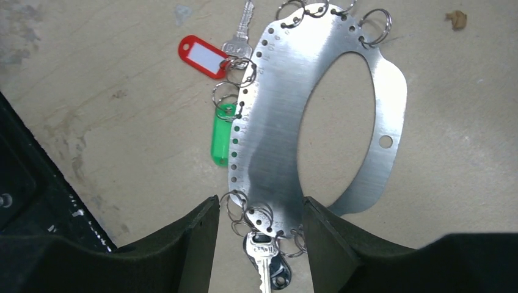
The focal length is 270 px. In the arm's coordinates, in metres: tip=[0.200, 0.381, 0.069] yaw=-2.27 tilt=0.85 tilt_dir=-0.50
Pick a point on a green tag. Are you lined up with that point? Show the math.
Green tag: pixel (220, 146)
Going straight down, the gripper lands at: (275, 203)
Offset right in the picture ≈ -0.042 m
Offset up in the picture ≈ 0.044 m
Picture right, in the arm's axes = (cos(yaw), sin(yaw)) = (cos(-2.27), sin(-2.27)) = (-0.644, -0.765)
Picture up, in the arm's axes = (-sin(yaw), cos(yaw)) = (0.765, -0.644)
Move = offset right · picture right + offset up · picture up = -0.042 · (-0.644, -0.765) + 0.044 · (0.765, -0.644) = (0.061, 0.004) m
New position = tip + move = (0.200, 0.381) + (0.061, 0.004) = (0.261, 0.385) m
Length of the move = √(0.061² + 0.004²) = 0.061 m
Lined up (within 0.02 m)? 0.061 ≥ 0.02, so no
